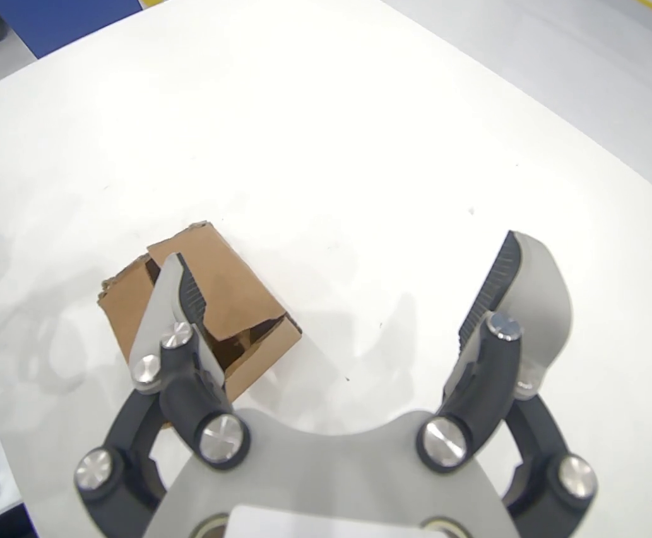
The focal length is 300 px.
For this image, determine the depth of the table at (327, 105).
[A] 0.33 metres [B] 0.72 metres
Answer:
[A] 0.33 metres
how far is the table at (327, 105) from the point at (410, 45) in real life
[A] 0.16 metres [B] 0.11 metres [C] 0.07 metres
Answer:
[A] 0.16 metres
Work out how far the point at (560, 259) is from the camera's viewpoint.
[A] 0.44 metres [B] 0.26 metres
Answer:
[B] 0.26 metres
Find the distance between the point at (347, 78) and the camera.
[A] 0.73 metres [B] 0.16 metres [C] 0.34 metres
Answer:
[C] 0.34 metres
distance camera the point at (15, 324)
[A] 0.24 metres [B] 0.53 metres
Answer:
[A] 0.24 metres
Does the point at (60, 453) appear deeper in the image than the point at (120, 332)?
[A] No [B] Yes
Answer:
[B] Yes
